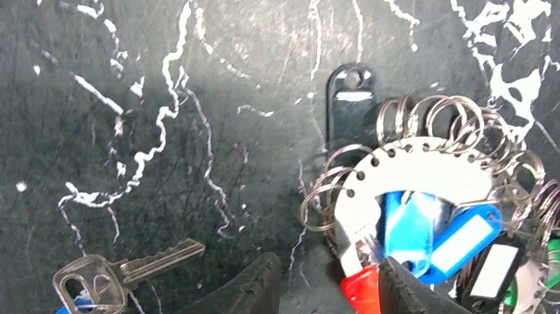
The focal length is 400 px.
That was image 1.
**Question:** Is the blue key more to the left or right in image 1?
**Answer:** right

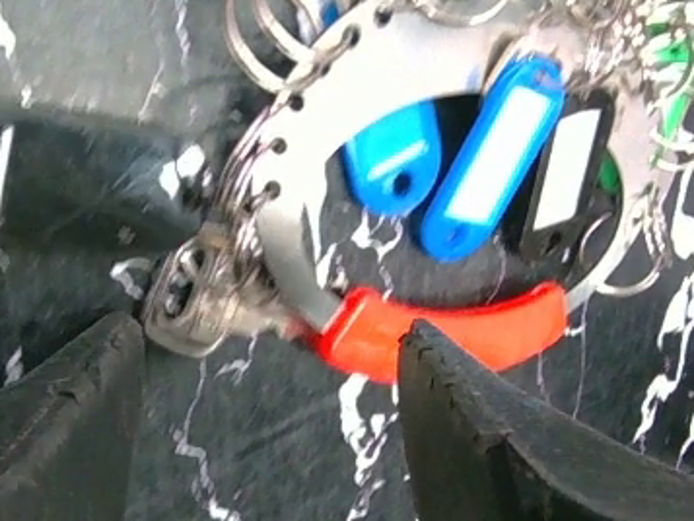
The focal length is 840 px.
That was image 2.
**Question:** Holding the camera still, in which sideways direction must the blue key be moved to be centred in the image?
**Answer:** left

